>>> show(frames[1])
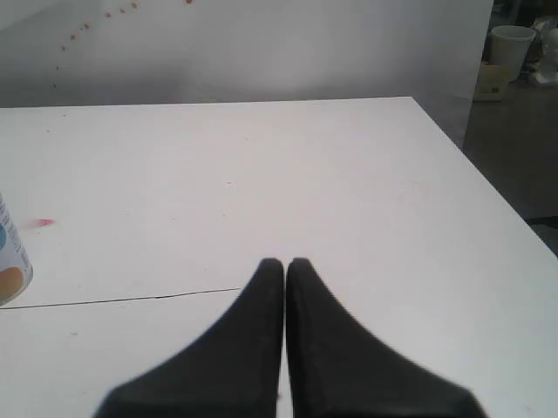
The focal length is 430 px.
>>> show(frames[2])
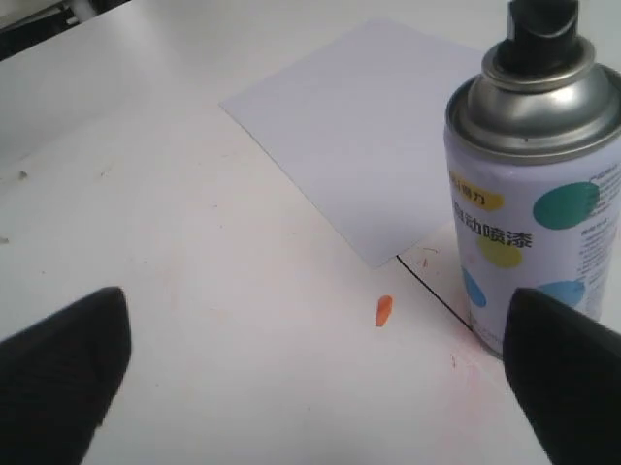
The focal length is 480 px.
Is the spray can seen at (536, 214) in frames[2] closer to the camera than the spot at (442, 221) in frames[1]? yes
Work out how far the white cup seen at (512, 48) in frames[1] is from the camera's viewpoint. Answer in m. approx. 2.721 m
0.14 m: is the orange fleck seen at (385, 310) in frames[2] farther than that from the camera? yes
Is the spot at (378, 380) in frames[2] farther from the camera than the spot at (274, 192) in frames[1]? no
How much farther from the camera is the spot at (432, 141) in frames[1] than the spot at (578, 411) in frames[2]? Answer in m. 0.500 m
